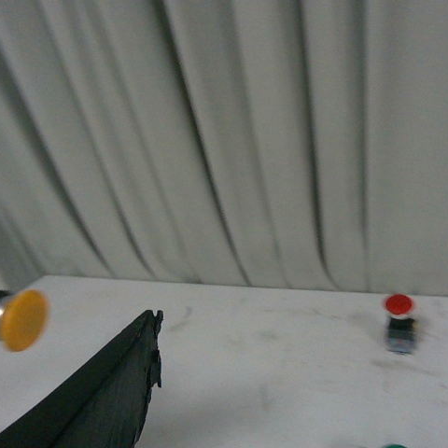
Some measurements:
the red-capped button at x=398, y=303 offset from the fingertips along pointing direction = 11.6 in.
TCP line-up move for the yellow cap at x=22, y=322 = Left by 5.8 in, down by 3.2 in.
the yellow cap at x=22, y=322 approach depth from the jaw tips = 3.1 in.
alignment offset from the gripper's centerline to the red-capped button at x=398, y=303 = Right by 6.5 in, down by 10.2 in.
